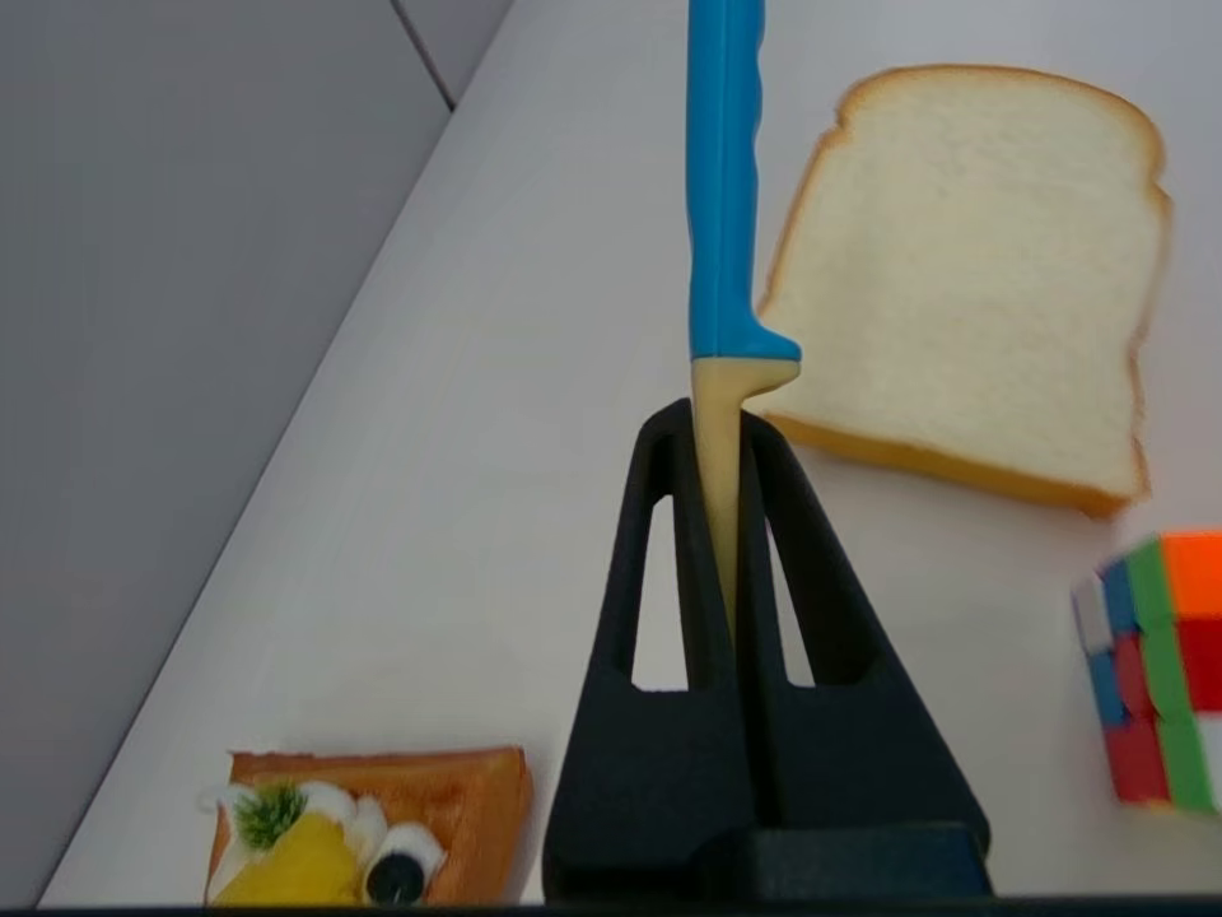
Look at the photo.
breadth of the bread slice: 102 mm
